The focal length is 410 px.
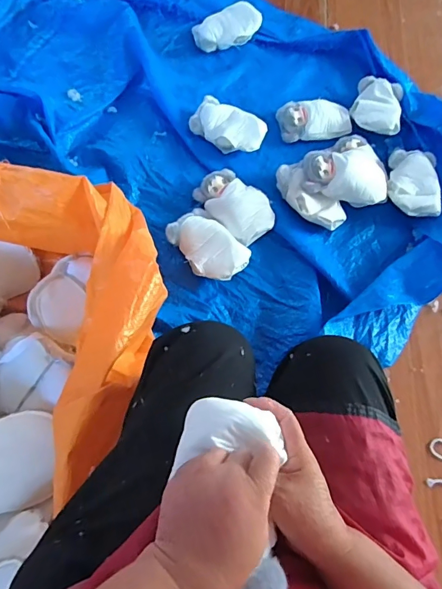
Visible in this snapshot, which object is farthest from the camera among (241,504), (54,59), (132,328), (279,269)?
(54,59)

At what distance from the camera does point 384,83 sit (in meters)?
1.044

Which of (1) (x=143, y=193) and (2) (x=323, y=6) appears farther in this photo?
(2) (x=323, y=6)

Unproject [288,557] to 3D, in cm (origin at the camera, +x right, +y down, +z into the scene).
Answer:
(6.3, 24.2, 37.9)

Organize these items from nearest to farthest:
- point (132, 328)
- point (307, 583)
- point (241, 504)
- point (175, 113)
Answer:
1. point (241, 504)
2. point (307, 583)
3. point (132, 328)
4. point (175, 113)

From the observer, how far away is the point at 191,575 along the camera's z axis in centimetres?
29.0

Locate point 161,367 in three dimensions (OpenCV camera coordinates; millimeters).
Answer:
(-71, 87, 488)

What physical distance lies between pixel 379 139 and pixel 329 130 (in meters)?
0.129

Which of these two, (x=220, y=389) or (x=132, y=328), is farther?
(x=132, y=328)

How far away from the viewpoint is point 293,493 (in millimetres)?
363

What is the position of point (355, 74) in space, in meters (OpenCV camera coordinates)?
(0.361, -0.590, 1.102)

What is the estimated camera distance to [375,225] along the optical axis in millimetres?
949

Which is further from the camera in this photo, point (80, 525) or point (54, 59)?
point (54, 59)

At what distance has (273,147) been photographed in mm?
1025

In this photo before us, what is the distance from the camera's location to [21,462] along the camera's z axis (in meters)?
0.598

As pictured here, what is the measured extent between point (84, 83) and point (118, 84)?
9.7cm

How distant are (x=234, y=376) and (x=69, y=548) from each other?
230 mm

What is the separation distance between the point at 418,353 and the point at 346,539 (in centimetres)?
59.7

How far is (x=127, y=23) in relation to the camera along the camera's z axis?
1.114m

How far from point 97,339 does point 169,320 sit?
0.250 meters

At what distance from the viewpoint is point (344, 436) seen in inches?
17.25

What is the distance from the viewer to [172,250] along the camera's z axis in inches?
35.70

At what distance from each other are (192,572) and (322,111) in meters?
1.015
